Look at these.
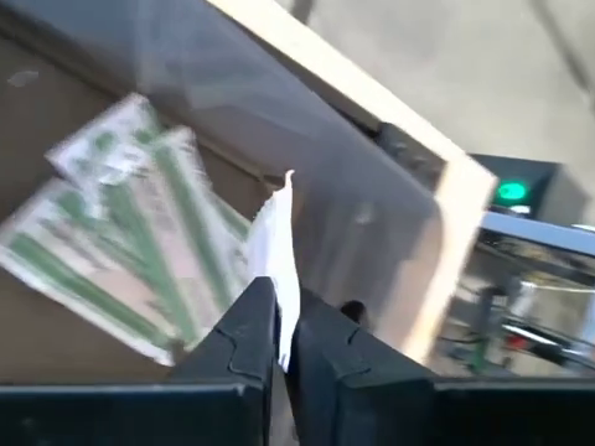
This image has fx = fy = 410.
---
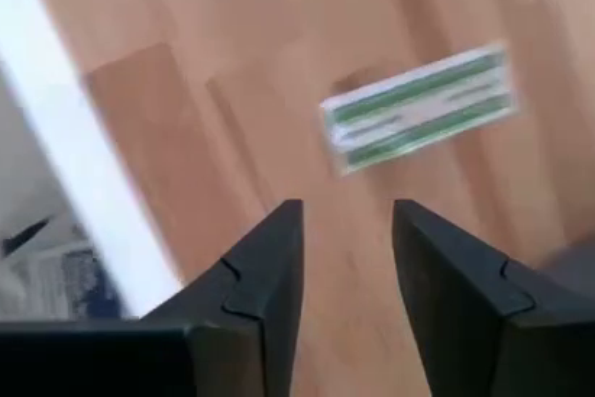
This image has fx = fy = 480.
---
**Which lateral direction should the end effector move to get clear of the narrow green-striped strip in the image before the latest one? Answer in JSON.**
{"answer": "right"}

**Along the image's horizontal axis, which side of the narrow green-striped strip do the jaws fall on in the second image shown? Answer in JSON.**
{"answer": "left"}

